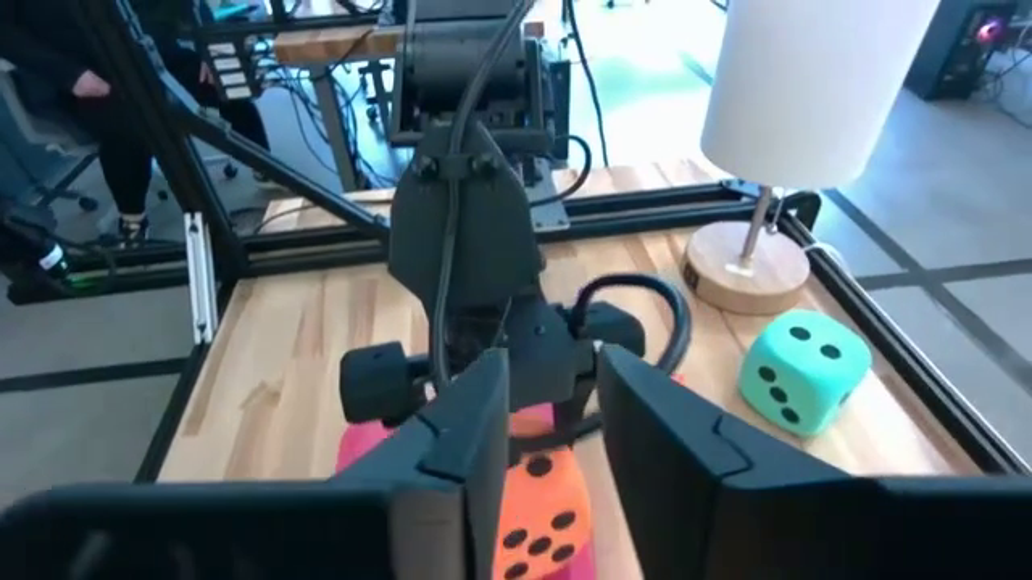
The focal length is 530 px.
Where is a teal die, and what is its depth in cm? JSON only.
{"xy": [808, 356], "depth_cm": 44.7}
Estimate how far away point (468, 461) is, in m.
0.062
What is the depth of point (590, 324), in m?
0.322
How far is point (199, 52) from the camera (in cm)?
156.0
